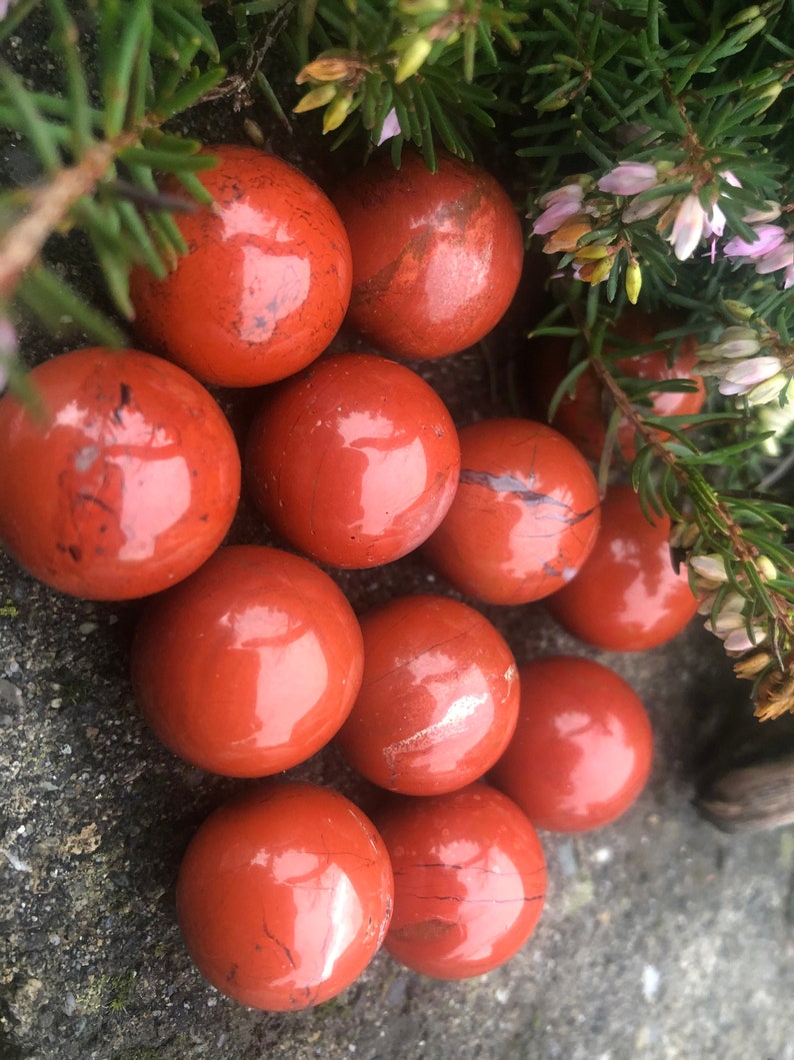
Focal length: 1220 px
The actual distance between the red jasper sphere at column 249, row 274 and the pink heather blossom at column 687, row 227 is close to 4.4 cm.
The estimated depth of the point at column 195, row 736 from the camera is 13.2 cm.
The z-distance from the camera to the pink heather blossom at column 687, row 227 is 11.9 cm.
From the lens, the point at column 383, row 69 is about 11.9 cm away.
